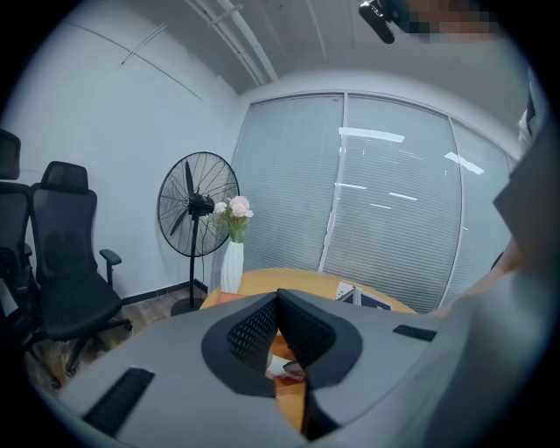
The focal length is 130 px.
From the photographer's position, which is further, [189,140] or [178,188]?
[189,140]

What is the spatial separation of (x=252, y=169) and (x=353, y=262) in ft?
4.060

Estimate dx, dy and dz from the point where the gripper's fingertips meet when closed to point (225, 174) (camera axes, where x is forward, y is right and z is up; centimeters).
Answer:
(75.7, -40.0, 40.5)

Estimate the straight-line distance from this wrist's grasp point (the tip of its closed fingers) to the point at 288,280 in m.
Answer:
0.644

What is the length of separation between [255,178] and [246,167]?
0.195m

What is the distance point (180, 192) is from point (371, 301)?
1.237 meters

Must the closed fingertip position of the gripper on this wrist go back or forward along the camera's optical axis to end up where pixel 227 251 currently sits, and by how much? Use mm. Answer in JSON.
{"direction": "forward", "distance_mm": 313}

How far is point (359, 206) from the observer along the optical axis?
902 mm

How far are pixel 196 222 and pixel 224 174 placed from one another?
41.4cm

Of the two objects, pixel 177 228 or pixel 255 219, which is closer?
pixel 177 228

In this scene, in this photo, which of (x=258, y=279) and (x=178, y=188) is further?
(x=178, y=188)

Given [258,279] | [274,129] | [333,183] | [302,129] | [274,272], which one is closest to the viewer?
[258,279]

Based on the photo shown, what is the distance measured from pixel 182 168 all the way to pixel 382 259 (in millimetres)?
1704

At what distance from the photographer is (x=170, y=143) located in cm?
90.7

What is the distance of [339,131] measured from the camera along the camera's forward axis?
0.958m

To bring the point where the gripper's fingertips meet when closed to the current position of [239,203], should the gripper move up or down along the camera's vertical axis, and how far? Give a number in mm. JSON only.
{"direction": "up", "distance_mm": 118}

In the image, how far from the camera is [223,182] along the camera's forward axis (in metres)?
0.879

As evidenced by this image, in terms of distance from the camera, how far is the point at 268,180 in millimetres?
1188

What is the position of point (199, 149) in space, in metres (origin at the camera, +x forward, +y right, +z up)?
(1.186, -0.882, 0.812)

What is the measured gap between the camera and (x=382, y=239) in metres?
0.828

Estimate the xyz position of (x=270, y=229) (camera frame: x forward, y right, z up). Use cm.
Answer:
(115.8, -8.6, -5.1)

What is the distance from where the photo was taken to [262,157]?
4.027 ft

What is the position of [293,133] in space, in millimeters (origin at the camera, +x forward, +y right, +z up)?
(1114, 124, 866)

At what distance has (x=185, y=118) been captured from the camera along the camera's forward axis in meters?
0.940

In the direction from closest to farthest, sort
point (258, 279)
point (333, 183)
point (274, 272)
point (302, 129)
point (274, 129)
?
point (258, 279) → point (274, 272) → point (333, 183) → point (302, 129) → point (274, 129)

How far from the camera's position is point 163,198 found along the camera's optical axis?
90.2 cm

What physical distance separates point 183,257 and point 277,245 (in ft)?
3.619
